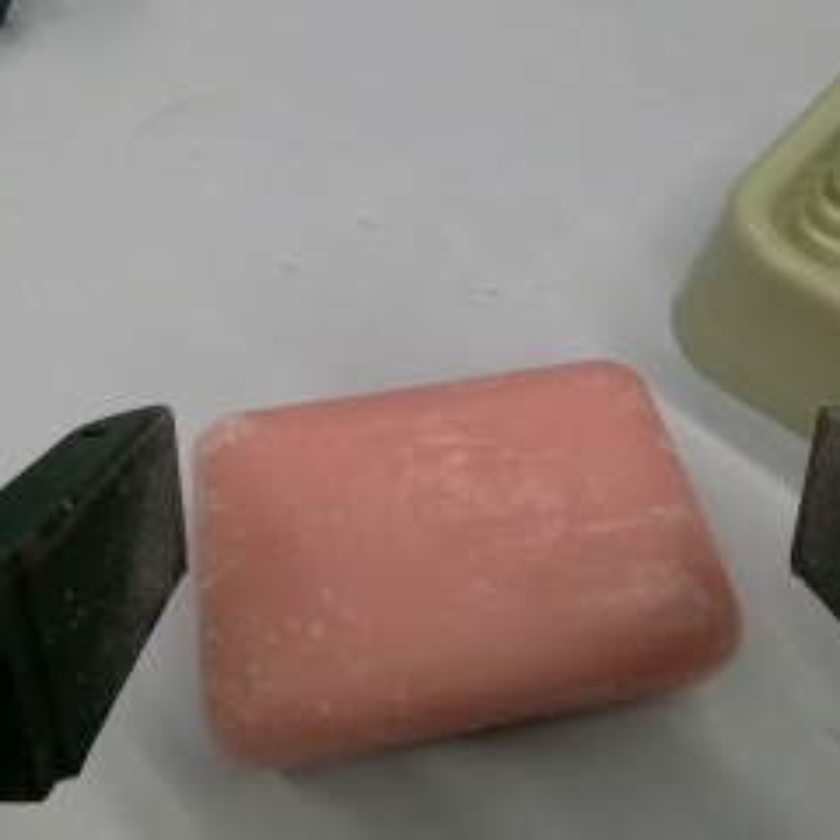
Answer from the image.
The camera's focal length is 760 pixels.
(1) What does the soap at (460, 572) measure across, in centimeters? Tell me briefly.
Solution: The true width of the soap at (460, 572) is 5.2 cm.
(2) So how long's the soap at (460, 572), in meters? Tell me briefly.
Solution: The span of the soap at (460, 572) along its longest direction is 0.074 m.
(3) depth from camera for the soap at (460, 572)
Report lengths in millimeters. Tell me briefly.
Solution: The camera sees the soap at (460, 572) at a depth of 108 mm.
